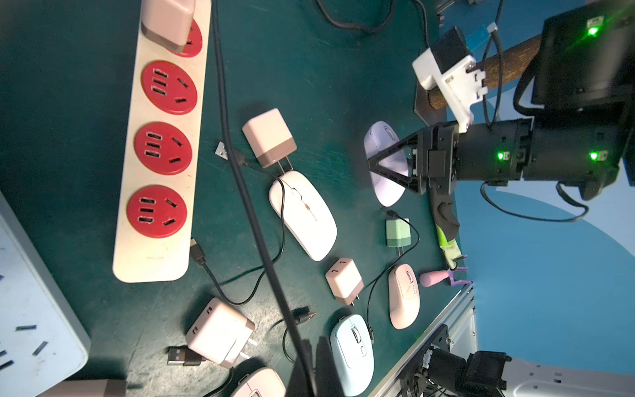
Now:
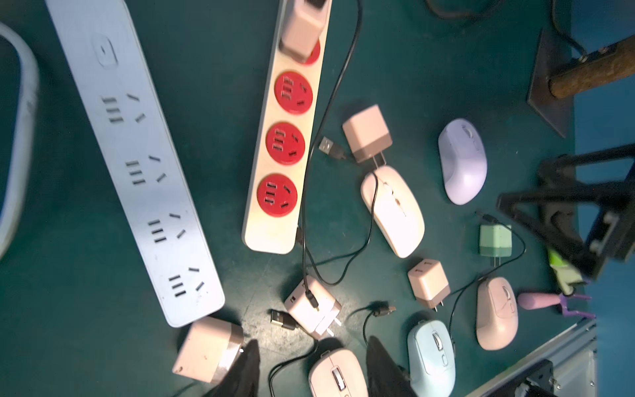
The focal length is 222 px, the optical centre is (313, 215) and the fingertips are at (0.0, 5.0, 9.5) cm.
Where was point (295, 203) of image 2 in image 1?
[185, 219]
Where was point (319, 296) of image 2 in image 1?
[227, 321]
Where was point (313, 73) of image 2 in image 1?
[194, 67]
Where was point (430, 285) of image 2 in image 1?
[345, 283]
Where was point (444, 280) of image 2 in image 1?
[358, 276]
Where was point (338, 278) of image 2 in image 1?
[249, 295]
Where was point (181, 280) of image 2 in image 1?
[4, 348]
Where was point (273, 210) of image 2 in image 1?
[153, 231]
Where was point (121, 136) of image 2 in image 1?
out of view
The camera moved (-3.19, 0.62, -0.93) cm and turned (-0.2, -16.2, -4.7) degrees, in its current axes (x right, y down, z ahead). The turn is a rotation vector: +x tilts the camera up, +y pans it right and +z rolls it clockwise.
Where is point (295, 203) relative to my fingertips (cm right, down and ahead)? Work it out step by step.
Same point in image 1: (185, 219)
Lens distortion: small
With the camera's turn undone = (185, 219) rotated by (0.2, 16.2, 4.7) degrees = (259, 211)
Shift in x = 259 - 295 = -36 px
Pixels from centre = 259 - 313 = -54 px
Depth = (focal length * move right - pixels from centre * move ahead) / shift = (222 * (-3.19) - (-54) * (-0.93)) / (-36) = (-708.18 - 50.22) / (-36) = -758.4 / (-36) = 21.1 cm
Right of the camera = (x - centre x) * depth / focal length = (295 - 313) * 21.1 / 222 = -1.7 cm
Down from the camera = (y - centre y) * depth / focal length = (203 - 215) * 21.1 / 222 = -1.1 cm
From the fingertips = (right, down, depth) - fingertips = (-1.7, -1.1, 21.1) - (0.0, 5.0, 9.5) = (-1.7, -6.1, 11.6) cm
Between the fingers? no
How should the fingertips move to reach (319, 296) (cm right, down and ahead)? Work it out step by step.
Same point in image 1: (227, 321)
Lens distortion: small
With the camera's turn undone = (227, 321) rotated by (0.2, 16.2, 4.7) degrees = (286, 308)
Shift in x = 286 - 319 = -33 px
Pixels from centre = 286 - 313 = -27 px
Depth = (focal length * move right - pixels from centre * move ahead) / shift = (222 * (-3.19) - (-27) * (-0.93)) / (-33) = (-708.18 - 25.11) / (-33) = -733.29 / (-33) = 22.2 cm
Right of the camera: about 0.7 cm
Down from the camera: about 7.6 cm
From the fingertips = (right, down, depth) - fingertips = (0.7, 7.6, 22.2) - (0.0, 5.0, 9.5) = (0.7, 2.6, 12.7) cm
Between the fingers? no
